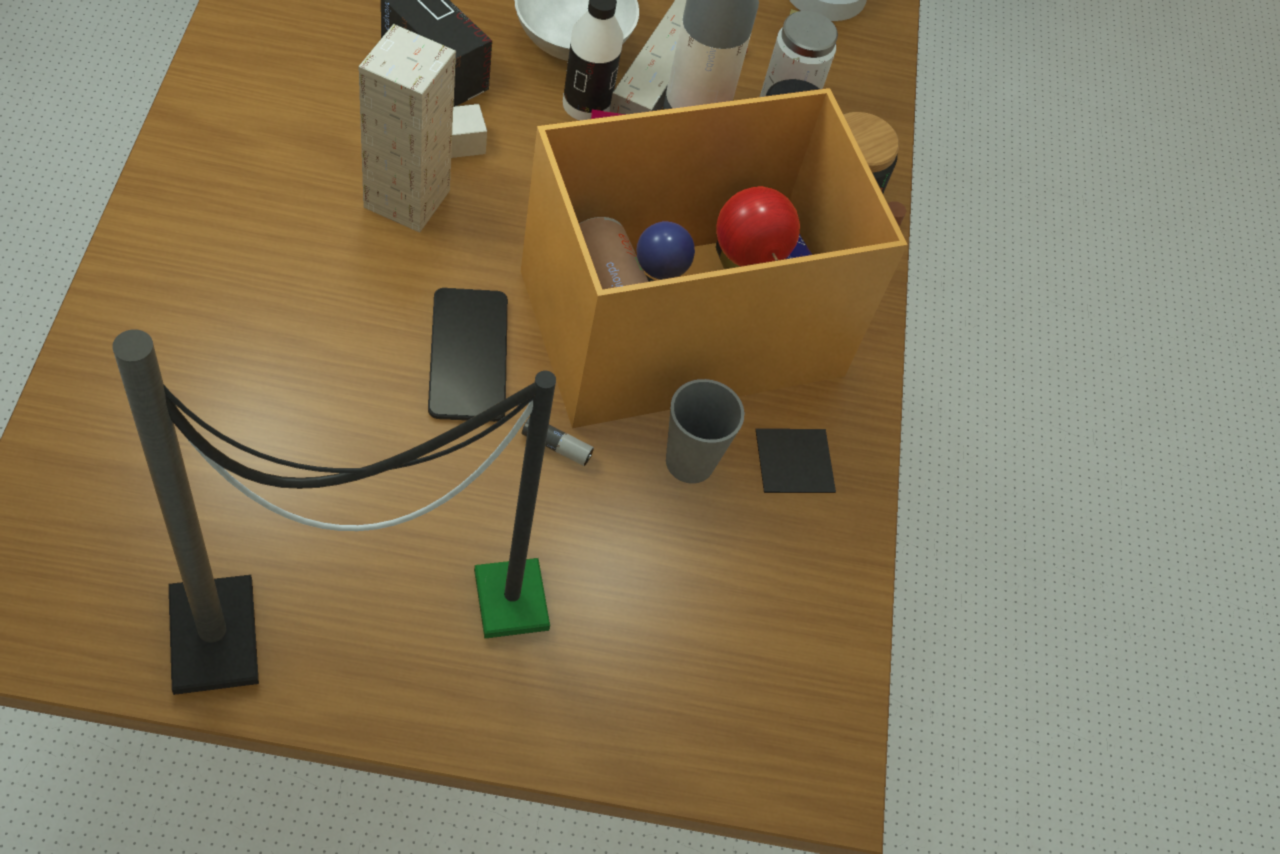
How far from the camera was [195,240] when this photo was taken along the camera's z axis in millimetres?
1468

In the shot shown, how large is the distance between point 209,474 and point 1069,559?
4.682 ft

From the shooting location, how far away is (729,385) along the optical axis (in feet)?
4.710

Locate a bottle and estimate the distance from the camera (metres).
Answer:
(593, 60), 1.553 metres

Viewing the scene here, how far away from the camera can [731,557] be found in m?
1.362

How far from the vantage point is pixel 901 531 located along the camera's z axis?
2228mm

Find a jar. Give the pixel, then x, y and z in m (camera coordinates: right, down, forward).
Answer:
(802, 50), at (0.180, -0.417, 1.573)

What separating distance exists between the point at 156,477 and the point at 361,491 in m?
0.365

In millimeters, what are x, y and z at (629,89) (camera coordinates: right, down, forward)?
(-12, -385, 1620)

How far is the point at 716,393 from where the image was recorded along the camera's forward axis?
4.455ft

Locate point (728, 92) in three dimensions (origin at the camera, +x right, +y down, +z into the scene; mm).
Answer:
(98, -372, 1579)

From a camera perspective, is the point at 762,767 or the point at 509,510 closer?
the point at 762,767

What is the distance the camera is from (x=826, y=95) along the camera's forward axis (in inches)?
55.14

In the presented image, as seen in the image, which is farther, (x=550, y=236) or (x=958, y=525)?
(x=958, y=525)

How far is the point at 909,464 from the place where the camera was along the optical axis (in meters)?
2.296

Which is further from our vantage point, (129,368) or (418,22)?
(418,22)

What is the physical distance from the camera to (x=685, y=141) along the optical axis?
1.397 meters

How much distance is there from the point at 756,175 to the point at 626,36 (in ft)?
0.932

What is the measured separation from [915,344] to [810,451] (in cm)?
104.9
